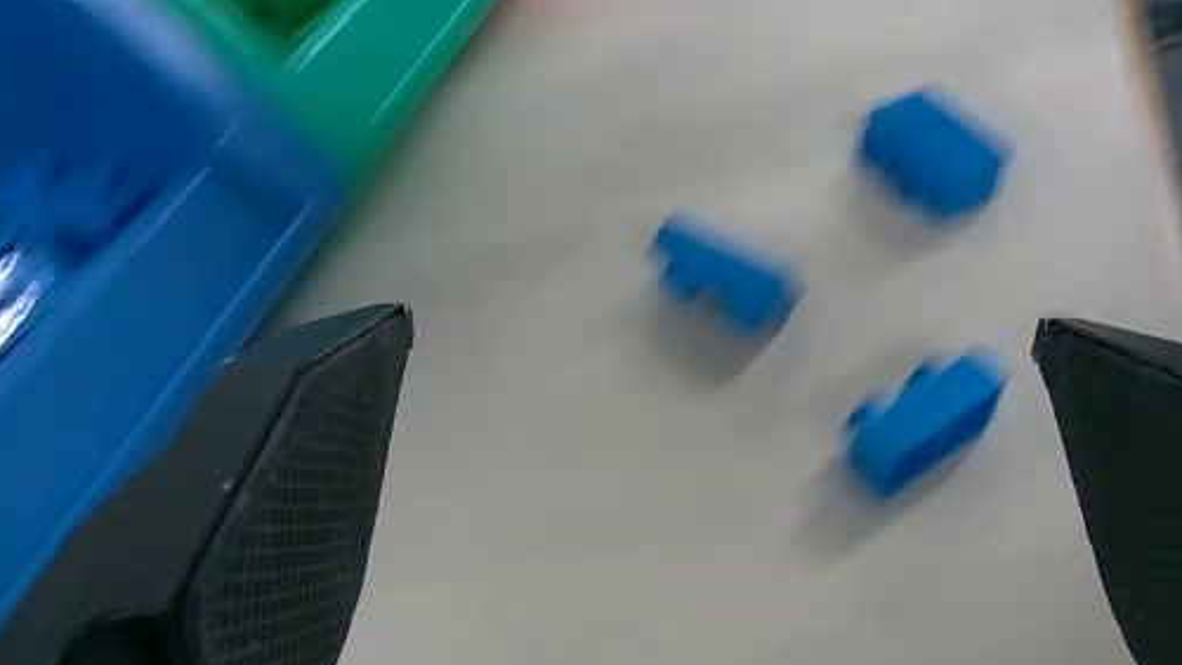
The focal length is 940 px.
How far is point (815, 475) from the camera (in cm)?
17.7
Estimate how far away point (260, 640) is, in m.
0.064
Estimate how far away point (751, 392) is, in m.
0.193
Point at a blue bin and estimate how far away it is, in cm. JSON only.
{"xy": [109, 203], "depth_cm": 19.9}
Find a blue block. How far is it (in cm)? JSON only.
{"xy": [944, 409], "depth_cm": 17.3}
